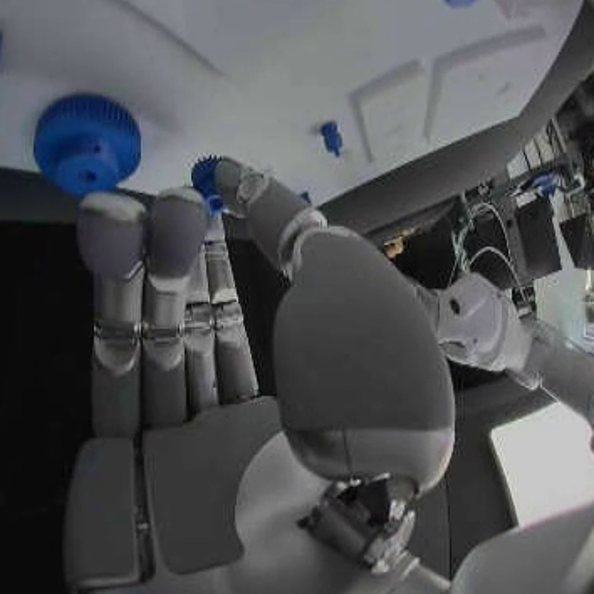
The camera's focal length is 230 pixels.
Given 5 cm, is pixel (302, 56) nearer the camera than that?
No.

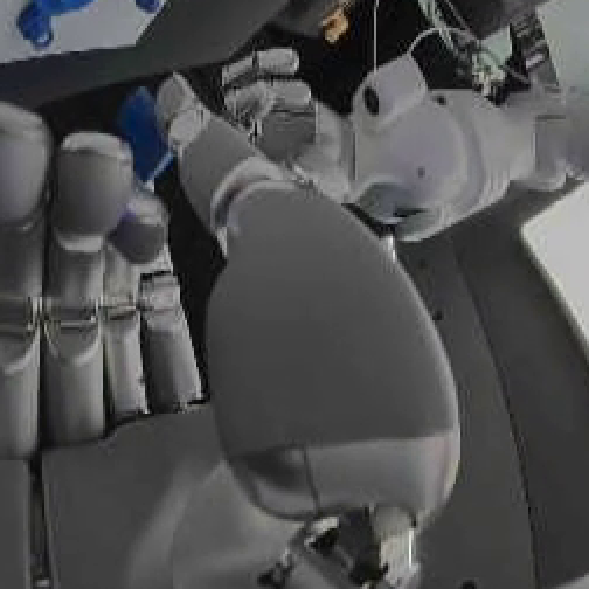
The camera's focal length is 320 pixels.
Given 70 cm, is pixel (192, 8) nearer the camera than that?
Yes.

